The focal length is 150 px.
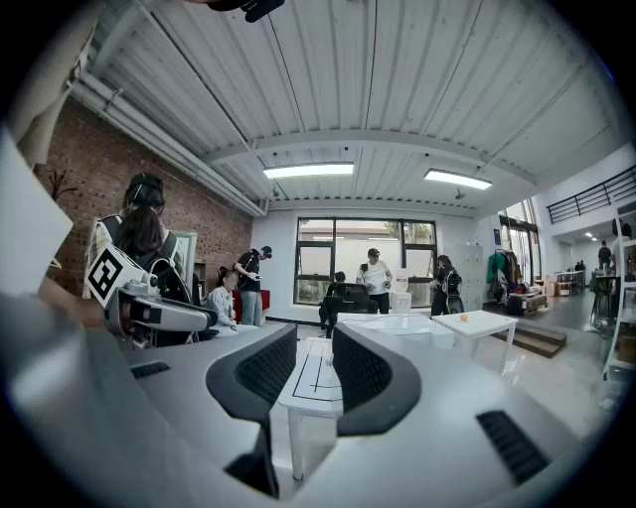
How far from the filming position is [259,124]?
1.390 m

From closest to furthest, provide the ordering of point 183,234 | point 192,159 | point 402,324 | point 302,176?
point 402,324, point 183,234, point 192,159, point 302,176

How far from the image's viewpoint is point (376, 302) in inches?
50.16

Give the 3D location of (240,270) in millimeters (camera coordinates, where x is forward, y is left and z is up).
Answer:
(2164, 1208, -291)

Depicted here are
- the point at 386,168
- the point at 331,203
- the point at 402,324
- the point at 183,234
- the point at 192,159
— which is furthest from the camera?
the point at 331,203

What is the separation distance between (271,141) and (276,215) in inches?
85.91

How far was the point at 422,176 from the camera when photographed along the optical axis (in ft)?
6.965

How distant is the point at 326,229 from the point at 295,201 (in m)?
1.005

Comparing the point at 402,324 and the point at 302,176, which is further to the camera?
the point at 302,176

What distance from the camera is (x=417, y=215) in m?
3.261

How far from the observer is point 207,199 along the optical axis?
6.976ft

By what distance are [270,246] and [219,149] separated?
7.701 ft

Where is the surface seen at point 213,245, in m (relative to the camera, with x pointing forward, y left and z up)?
(2.357, 1.889, 0.109)

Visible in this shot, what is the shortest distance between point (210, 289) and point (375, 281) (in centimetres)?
284.8

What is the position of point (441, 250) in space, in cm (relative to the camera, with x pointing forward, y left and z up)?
(300.8, -294.4, 2.7)

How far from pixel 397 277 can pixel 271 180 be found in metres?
3.139

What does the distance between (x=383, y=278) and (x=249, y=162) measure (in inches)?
112.67

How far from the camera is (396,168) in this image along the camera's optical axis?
2063 millimetres

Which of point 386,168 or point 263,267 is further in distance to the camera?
point 263,267

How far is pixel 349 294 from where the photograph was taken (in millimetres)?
1295

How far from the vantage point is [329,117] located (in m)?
1.327

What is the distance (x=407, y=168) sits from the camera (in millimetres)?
2007
